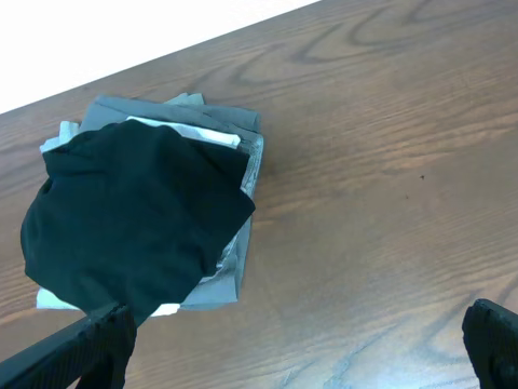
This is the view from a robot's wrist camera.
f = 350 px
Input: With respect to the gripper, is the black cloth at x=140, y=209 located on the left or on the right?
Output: Left.
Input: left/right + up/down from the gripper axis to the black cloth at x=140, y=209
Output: 14.8 centimeters to the left; 8.3 centimeters down.
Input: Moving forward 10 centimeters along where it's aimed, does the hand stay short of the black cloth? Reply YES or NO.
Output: YES.
